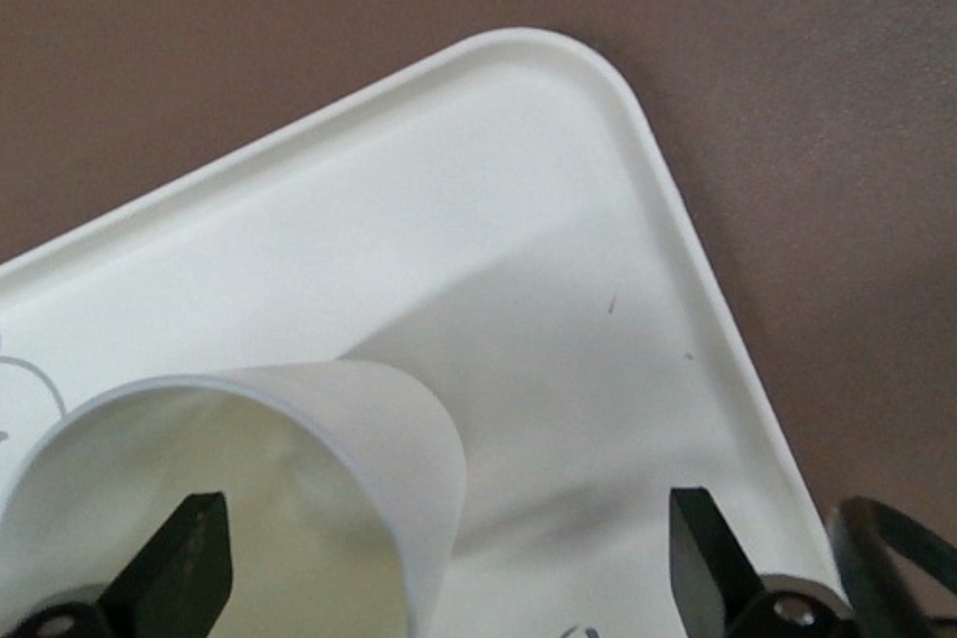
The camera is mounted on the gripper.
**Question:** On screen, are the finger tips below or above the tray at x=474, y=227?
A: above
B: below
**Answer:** B: below

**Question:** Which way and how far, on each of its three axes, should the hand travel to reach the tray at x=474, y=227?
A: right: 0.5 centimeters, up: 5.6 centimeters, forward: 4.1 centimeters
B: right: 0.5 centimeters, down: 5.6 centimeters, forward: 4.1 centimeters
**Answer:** A: right: 0.5 centimeters, up: 5.6 centimeters, forward: 4.1 centimeters

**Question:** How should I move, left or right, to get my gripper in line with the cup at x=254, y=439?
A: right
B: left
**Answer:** B: left

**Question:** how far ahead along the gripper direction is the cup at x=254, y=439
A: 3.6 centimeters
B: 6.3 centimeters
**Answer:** A: 3.6 centimeters

